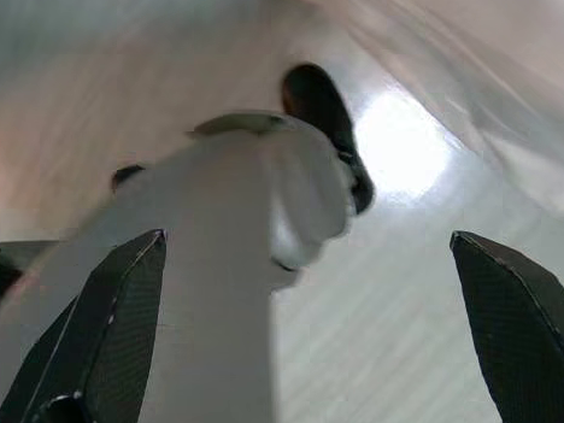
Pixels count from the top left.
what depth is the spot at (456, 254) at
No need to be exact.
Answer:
The camera is 0.12 meters from the spot at (456, 254).
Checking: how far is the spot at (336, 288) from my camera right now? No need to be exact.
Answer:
It's 0.61 meters away.
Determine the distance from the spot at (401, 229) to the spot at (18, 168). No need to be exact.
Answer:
About 0.51 meters.
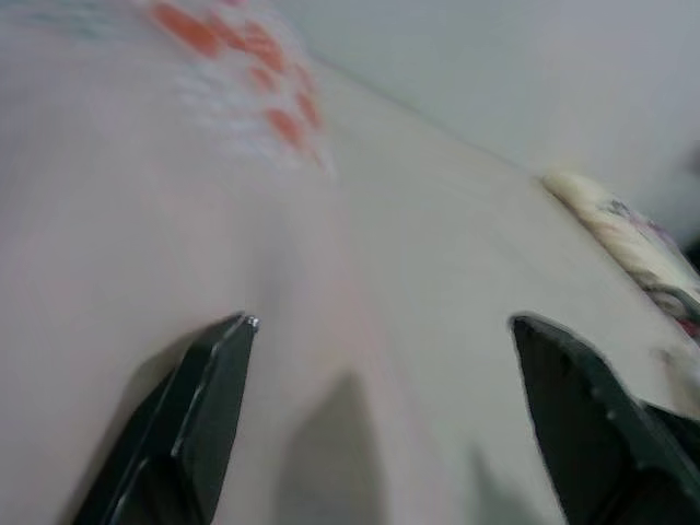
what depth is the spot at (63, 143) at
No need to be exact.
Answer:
The camera is 0.11 meters from the spot at (63, 143).
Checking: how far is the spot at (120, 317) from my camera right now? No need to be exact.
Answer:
It's 0.09 meters away.
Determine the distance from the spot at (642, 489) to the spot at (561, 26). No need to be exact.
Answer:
About 1.00 meters.
